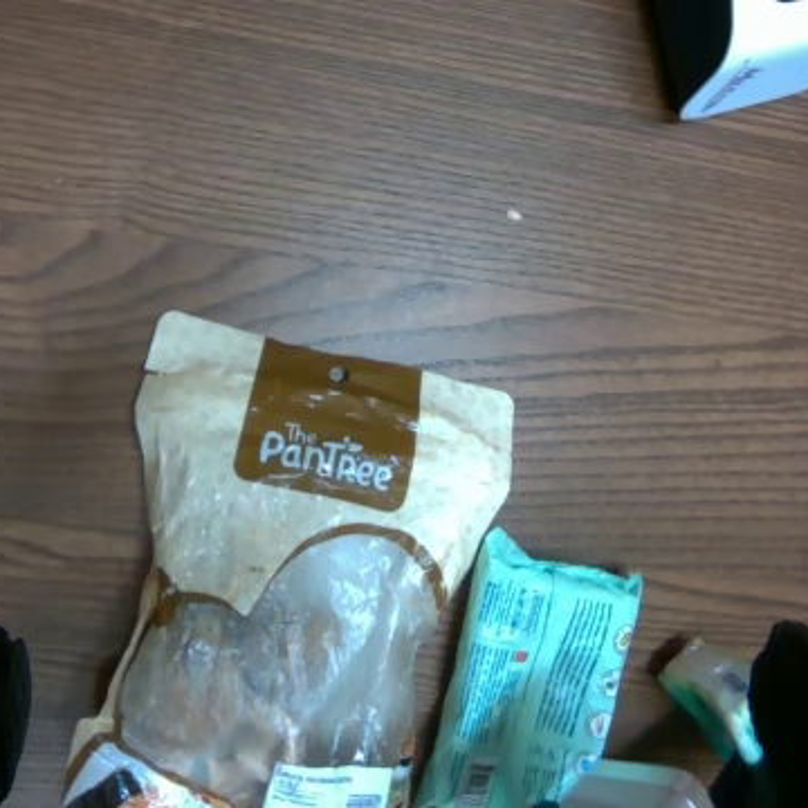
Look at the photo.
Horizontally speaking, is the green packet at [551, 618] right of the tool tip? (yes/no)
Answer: Yes
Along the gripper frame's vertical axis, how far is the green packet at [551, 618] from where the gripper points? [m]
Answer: 0.141 m down
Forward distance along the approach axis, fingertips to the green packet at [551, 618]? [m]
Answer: 0.163 m
